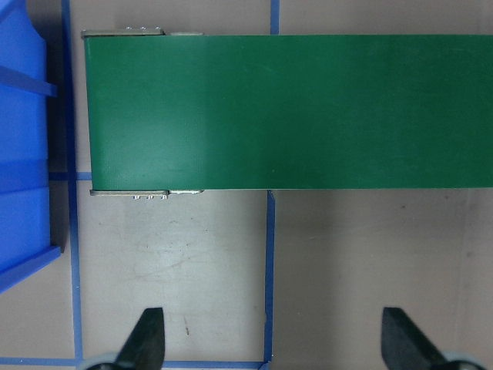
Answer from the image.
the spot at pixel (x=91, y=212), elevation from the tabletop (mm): 0
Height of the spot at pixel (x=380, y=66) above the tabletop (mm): 69
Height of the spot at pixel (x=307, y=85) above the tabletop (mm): 69
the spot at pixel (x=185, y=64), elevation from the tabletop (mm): 69
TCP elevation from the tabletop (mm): 274
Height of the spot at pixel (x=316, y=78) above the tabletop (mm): 69
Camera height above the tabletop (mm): 428
